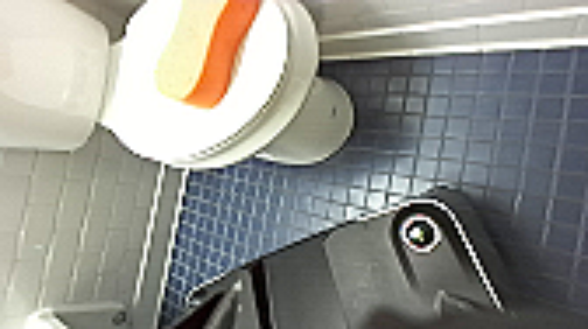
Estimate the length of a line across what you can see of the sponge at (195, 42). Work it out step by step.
Actual size ≈ 10.9 cm
Edges: (173, 33), (235, 58)
Apparent size = √((235 - 173)² + (58 - 33)²) = 67 px
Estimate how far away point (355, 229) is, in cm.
55.7
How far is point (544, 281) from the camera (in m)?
0.605
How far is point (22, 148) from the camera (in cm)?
80.7
